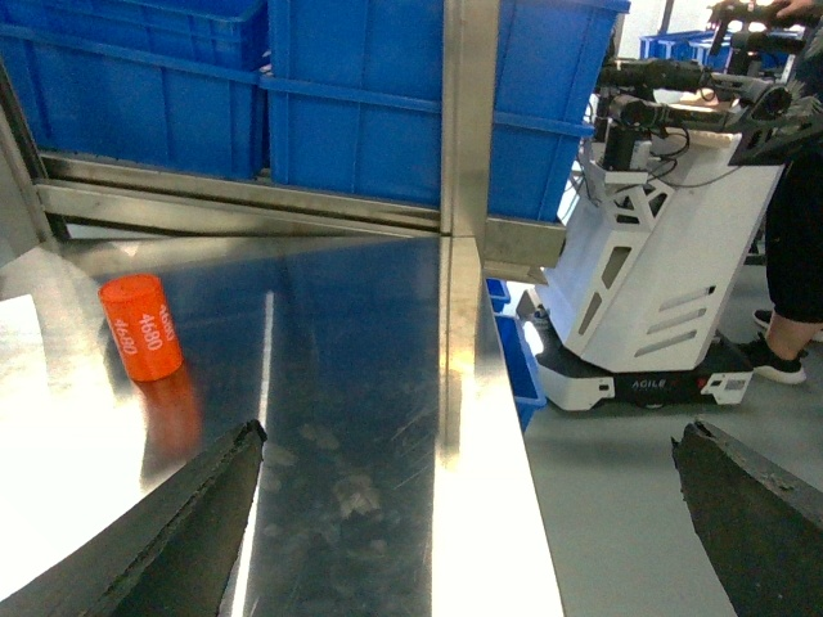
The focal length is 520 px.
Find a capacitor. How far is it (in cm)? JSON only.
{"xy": [142, 328], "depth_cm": 42.5}
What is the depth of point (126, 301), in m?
0.411
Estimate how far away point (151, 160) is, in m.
0.830
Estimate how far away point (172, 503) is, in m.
0.078
